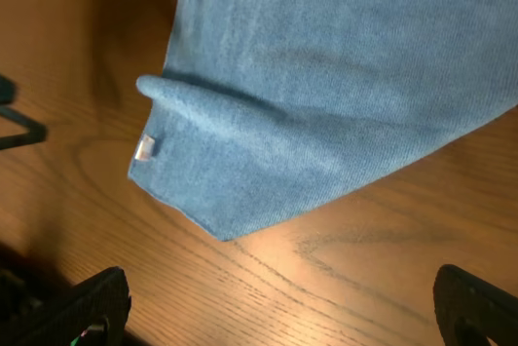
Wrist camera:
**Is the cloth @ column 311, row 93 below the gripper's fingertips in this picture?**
No.

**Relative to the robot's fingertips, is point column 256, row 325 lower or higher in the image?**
Point column 256, row 325 is lower in the image.

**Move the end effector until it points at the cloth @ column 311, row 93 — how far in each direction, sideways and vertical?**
That's 26 mm to the right and 26 mm up.

